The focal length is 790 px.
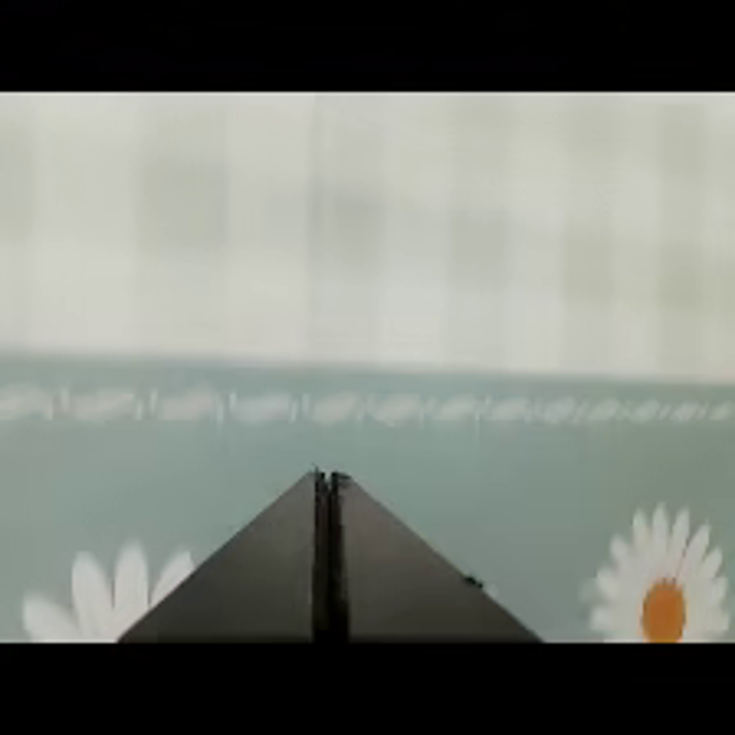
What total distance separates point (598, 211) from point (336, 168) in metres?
0.168

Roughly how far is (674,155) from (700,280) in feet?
0.254

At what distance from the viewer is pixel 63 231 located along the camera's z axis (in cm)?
30.2

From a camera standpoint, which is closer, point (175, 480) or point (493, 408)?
point (175, 480)

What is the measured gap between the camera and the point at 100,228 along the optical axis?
0.309m

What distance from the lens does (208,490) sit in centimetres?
33.1

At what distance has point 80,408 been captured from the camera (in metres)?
0.306

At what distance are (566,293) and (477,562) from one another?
0.153m

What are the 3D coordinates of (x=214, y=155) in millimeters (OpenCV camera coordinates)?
(-54, -94, 331)

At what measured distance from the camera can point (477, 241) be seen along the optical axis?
0.401 metres

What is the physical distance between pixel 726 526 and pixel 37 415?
411 mm

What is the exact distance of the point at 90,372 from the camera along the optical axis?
308 mm

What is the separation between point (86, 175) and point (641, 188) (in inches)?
12.41

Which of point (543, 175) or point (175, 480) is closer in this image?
point (175, 480)

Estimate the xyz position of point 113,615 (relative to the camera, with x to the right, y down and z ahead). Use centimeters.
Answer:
(-9.0, 9.3, 31.0)

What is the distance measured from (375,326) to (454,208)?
7.6 cm

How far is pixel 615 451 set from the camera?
44.8 cm

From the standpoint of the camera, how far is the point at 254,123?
0.339 meters

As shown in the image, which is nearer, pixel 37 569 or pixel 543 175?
pixel 37 569

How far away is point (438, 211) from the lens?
0.388 metres

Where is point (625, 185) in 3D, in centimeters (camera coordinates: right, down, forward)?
(16.2, -11.2, 45.2)
